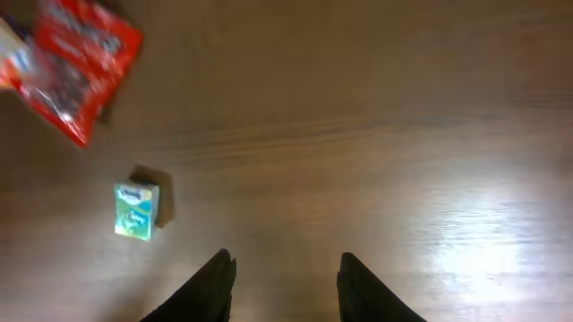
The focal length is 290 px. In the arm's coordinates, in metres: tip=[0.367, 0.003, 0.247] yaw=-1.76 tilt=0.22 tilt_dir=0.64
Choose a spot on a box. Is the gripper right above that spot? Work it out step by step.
Box: pixel (136, 196)
Going straight down, the gripper lands at: (322, 130)
Offset right in the image: about -0.239 m
Offset up in the image: about -0.094 m
Image right, in the arm's axes = (cos(yaw), sin(yaw)) = (cos(-1.76), sin(-1.76)) = (-0.188, -0.982)
Image up, in the arm's axes = (-sin(yaw), cos(yaw)) = (0.982, -0.188)
Move = offset right * image right + offset up * image up = -0.239 * (-0.188, -0.982) + (-0.094) * (0.982, -0.188) = (-0.047, 0.252) m
Goal = tip + move = (0.367, 0.003) + (-0.047, 0.252) = (0.320, 0.255) m
Length of the move = sqrt((-0.047)^2 + 0.252^2) = 0.256 m
Lined up (within 0.02 m)? 0.256 >= 0.02, so no
